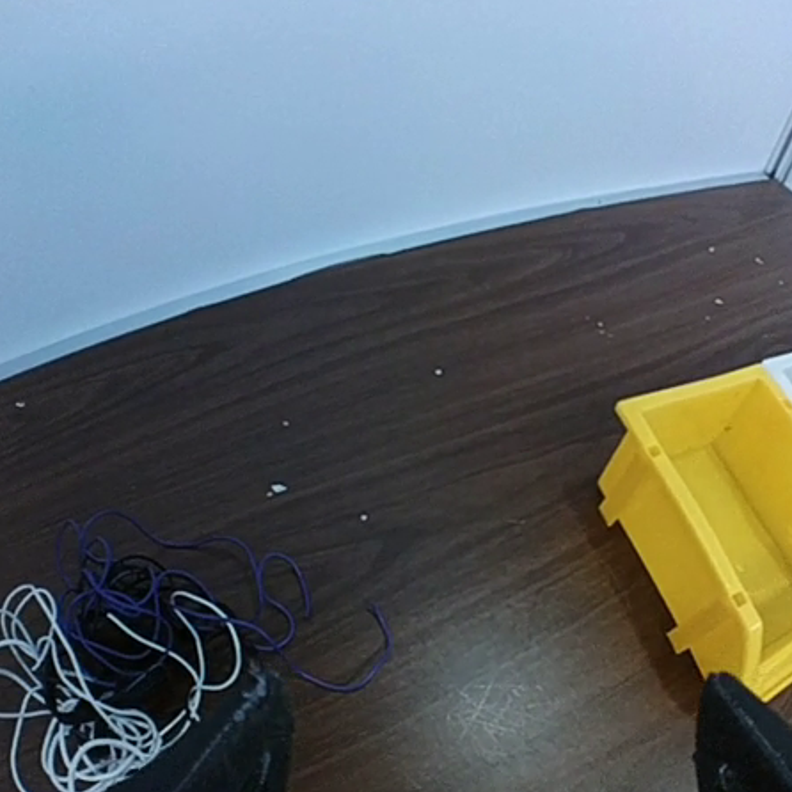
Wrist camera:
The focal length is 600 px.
sensor-to-yellow bin seen at (759,546) distance ... 363 mm
the yellow bin seen at (759,546) left/right from fingers ... right by 178 mm
